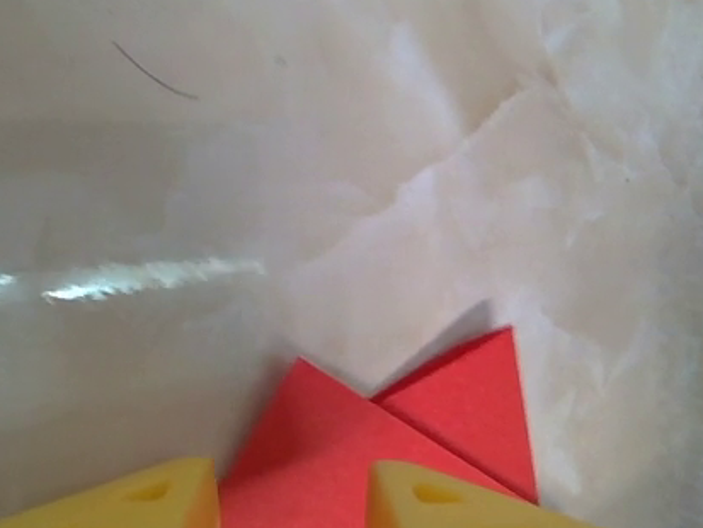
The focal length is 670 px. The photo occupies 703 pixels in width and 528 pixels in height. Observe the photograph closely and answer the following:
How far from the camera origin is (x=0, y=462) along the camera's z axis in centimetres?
7.5

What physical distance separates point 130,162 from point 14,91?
0.016 meters

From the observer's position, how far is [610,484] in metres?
0.174

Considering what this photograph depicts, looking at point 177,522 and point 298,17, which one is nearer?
point 177,522

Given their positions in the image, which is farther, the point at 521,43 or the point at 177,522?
the point at 521,43

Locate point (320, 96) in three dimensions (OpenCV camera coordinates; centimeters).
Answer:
(-0.5, -2.6, 10.3)

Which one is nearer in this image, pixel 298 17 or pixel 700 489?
pixel 298 17

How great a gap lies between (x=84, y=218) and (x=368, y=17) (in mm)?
58

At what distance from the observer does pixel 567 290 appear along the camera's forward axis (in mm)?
154

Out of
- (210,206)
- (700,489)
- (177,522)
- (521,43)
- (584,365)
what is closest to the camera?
(177,522)

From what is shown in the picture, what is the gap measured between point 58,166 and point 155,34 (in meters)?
0.022

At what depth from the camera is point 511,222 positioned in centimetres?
13.8

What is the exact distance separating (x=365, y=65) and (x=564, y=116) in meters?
0.059

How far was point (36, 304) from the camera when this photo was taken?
77 mm

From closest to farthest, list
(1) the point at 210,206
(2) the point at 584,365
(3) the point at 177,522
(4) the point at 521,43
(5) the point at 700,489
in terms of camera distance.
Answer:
(3) the point at 177,522 → (1) the point at 210,206 → (4) the point at 521,43 → (2) the point at 584,365 → (5) the point at 700,489

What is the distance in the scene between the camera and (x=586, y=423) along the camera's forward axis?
0.536 ft

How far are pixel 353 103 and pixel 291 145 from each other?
14mm

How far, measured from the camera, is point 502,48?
13.3 centimetres

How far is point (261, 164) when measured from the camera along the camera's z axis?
0.097m

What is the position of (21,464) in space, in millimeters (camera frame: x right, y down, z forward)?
(-39, 24, 77)

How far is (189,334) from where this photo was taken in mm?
91

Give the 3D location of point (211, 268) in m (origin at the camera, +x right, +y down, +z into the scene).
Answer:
(-0.020, 0.001, 0.093)

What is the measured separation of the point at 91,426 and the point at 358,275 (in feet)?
0.159
